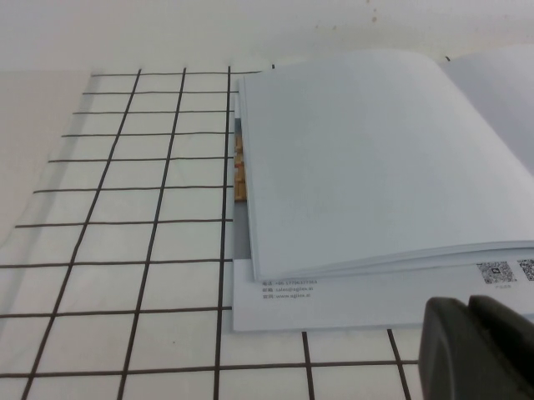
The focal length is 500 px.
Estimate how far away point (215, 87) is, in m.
0.555
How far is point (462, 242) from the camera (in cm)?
33.3
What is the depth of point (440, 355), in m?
0.099
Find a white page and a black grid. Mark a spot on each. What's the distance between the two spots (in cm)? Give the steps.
White page: at (375, 166), depth ~ 40.1 cm
Black grid: at (309, 364), depth ~ 28.7 cm
Gap in the image plane ~ 13.8 cm
Depth gap = 40.1 - 28.7 = 11.4 cm
Total distance = sqrt(gap in the image plane**2 + depth gap**2) = sqrt(13.8**2 + 11.4**2) = 17.9 cm
